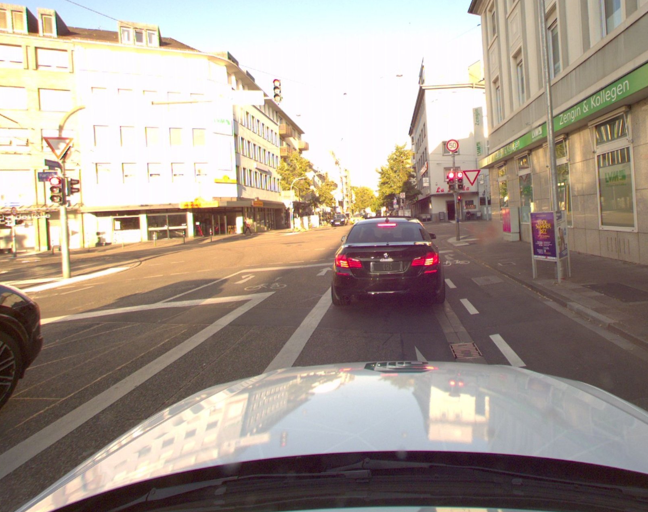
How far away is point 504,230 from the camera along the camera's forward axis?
14.9 meters

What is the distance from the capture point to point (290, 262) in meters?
13.4

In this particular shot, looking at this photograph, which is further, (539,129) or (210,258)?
(210,258)

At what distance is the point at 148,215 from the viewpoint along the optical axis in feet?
118

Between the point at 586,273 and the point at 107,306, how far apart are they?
29.9 ft

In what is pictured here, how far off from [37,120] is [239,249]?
79.8 ft

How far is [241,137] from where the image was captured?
40.5m

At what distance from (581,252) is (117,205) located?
35.1 metres

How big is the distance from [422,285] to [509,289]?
205cm

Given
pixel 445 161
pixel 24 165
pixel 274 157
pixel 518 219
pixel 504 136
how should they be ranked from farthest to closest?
1. pixel 274 157
2. pixel 445 161
3. pixel 24 165
4. pixel 504 136
5. pixel 518 219

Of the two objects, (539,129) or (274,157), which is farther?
(274,157)

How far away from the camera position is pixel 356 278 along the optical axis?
19.1 feet

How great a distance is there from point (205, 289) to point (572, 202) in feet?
31.3

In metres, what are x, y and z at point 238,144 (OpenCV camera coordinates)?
(-8.12, -10.94, 39.72)

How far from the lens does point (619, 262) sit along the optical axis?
752cm

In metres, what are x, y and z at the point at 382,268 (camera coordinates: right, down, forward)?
(0.92, 0.18, 5.93)

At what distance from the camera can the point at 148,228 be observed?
119 feet

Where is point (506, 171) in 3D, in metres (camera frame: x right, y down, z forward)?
(7.66, -3.49, 15.16)

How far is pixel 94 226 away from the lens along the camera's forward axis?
35.2 metres

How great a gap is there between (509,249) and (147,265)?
13232 mm

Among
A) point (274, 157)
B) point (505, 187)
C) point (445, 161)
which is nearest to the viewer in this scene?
point (505, 187)

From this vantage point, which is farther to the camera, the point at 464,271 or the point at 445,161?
the point at 445,161

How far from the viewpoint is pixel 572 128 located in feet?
29.5
